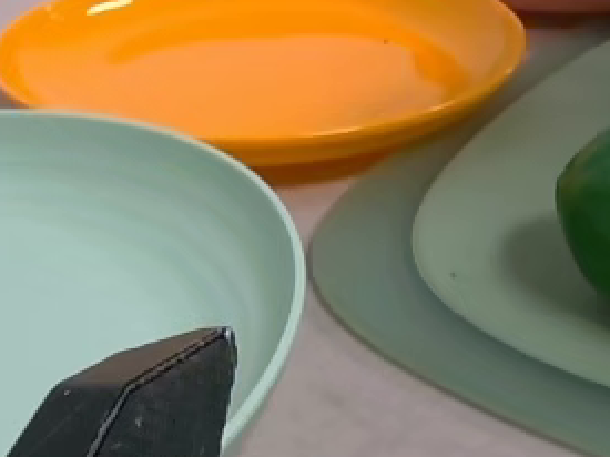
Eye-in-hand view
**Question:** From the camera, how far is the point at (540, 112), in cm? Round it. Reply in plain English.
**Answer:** The range from the camera to the point at (540, 112) is 30 cm.

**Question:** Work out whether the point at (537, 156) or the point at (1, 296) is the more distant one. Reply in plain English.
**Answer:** Given the point at (537, 156) and the point at (1, 296), the farther one from the lens is the point at (537, 156).

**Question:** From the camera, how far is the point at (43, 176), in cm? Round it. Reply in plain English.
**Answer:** The scene depth at the point at (43, 176) is 27 cm.

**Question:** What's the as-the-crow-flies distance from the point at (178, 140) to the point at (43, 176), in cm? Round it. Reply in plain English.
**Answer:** The 3D distance between the point at (178, 140) and the point at (43, 176) comes to 4 cm.

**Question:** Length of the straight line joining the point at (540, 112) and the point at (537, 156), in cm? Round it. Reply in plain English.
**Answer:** From the point at (540, 112) to the point at (537, 156) it is 3 cm.

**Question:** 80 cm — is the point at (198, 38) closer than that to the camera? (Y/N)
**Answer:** Y

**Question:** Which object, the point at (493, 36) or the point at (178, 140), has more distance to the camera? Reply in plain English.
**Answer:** In this photo, of the point at (493, 36) and the point at (178, 140), the more distant one is the point at (493, 36).

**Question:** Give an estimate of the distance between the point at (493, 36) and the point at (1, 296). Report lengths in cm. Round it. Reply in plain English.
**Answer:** Going straight from the point at (493, 36) to the point at (1, 296) covers 21 cm.

